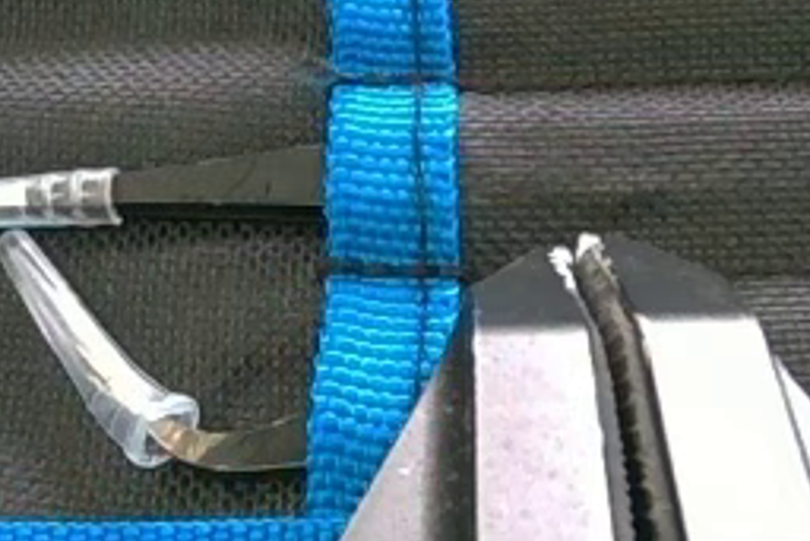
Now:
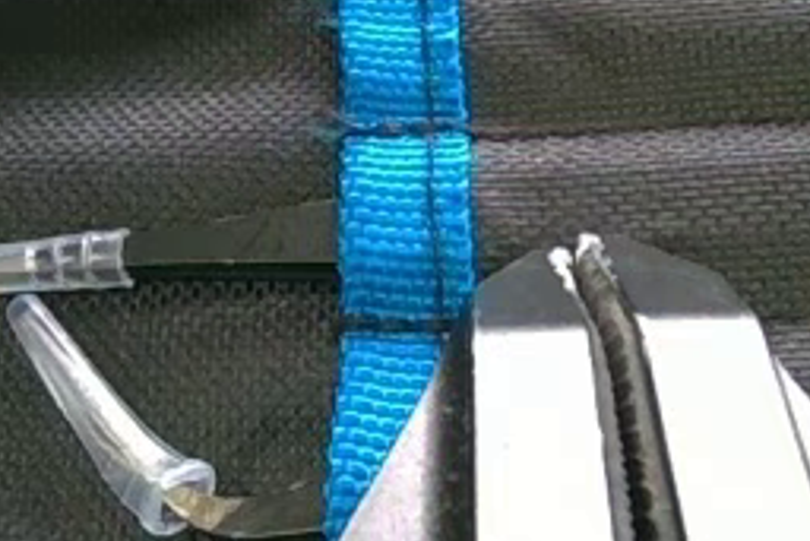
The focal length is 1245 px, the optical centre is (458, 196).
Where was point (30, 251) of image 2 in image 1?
[20, 187]
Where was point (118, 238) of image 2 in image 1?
[107, 177]
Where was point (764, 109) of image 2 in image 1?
[748, 72]
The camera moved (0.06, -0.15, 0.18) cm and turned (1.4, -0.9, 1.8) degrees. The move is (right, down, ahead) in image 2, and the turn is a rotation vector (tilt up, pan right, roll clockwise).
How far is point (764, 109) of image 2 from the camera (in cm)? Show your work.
Same point in image 1: (748, 72)
Lens distortion: small
Corrected for the turn = (748, 72) rotated by (-1.4, 0.9, -1.8) degrees = (764, 93)
Disparity in y = 93 - 109 = -16 px
Pixels from centre = 93 - 196 = -103 px
Depth = (focal length * move down - pixels from centre * move ahead) / disparity = (1245 * (-0.15) - (-103) * 0.18) / (-16) = (-186.75 - (-18.54)) / (-16) = -168.21 / (-16) = 10.5 cm
